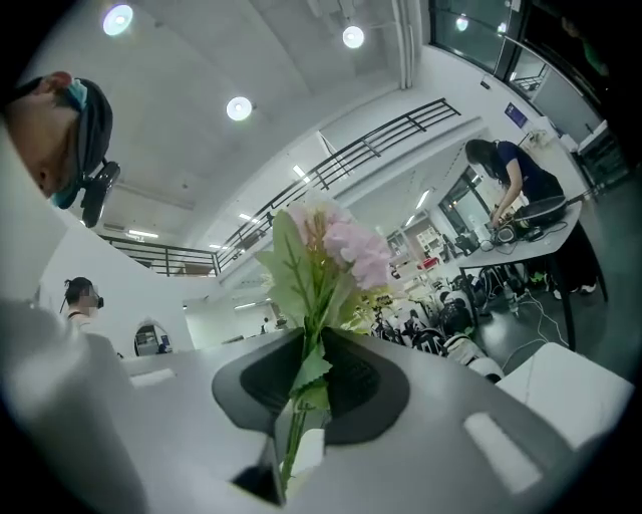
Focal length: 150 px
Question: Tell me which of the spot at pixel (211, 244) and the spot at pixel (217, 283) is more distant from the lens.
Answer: spot at pixel (211, 244)

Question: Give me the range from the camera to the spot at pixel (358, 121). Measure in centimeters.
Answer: 293

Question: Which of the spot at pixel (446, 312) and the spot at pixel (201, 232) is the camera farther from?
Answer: spot at pixel (201, 232)

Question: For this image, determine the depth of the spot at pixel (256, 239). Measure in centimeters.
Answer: 378

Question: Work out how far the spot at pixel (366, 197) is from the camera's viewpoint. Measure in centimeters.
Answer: 268

